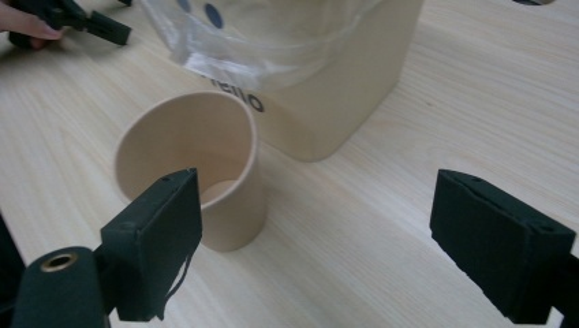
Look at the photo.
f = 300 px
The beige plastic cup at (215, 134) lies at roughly 7.4 inches from the camera.
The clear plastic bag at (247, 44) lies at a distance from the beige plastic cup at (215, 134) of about 2.5 inches.
